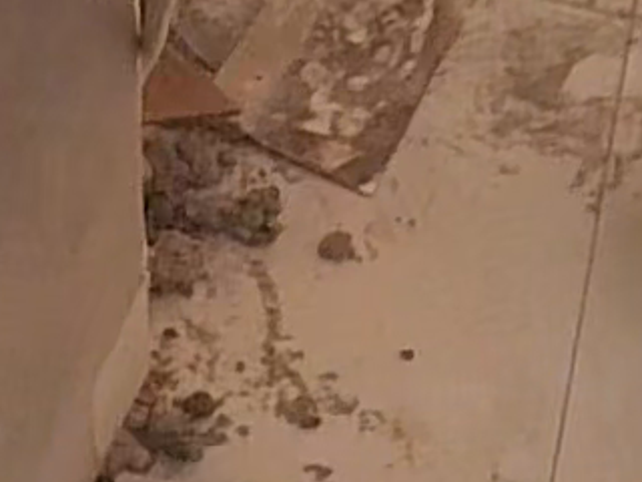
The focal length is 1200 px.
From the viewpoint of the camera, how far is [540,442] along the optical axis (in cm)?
64.1

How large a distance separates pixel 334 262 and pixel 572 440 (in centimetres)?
16.4

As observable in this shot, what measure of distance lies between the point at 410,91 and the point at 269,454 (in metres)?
0.267

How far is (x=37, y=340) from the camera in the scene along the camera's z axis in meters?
0.402

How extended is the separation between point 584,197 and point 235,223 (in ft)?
0.705

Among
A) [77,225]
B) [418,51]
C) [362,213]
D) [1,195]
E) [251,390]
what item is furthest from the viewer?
[418,51]

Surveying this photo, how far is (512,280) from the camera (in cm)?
70.2

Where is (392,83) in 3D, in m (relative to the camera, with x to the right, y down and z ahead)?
(0.044, -0.098, 0.768)

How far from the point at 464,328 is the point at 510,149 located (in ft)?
0.444

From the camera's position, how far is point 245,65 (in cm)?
74.7

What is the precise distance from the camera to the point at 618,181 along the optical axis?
750 millimetres

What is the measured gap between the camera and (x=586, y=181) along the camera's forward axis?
746mm

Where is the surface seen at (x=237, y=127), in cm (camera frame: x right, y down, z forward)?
(-5.0, -6.8, 72.7)

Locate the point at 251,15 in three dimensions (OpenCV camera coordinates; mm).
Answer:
(-44, -142, 770)

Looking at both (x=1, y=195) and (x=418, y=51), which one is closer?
(x=1, y=195)

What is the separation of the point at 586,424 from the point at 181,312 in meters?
0.227

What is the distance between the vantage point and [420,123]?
2.480 feet

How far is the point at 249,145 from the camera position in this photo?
2.378ft

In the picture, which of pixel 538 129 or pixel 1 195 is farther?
pixel 538 129

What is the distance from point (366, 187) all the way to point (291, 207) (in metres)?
0.048

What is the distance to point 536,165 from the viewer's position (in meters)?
0.750

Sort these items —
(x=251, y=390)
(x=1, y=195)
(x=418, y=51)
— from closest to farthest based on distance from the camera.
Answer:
(x=1, y=195), (x=251, y=390), (x=418, y=51)

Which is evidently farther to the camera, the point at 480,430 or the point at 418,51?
the point at 418,51
